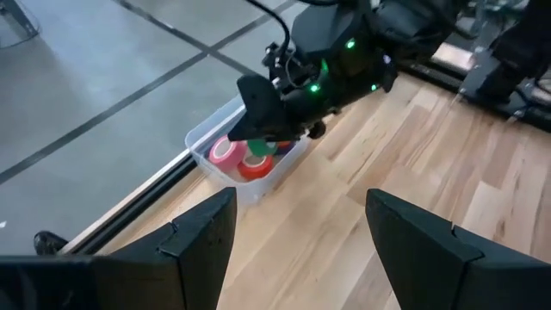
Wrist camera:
Q1. To get my fingers lined up with the red roll at x=254, y=166, which way and how far do I move sideways?
A1. Left 0.050 metres.

Q2. How far laterally do the gripper fingers have to travel to be aligned with the pink roll at x=225, y=150?
A2. Left 0.100 metres.

Q3. What's the camera's distance to the pink roll at x=225, y=150?
A3. Approx. 0.478 metres.

Q4. Does the TCP fall short of the red roll at x=254, y=166 after 0.2 metres along its heading?
A4. Yes.

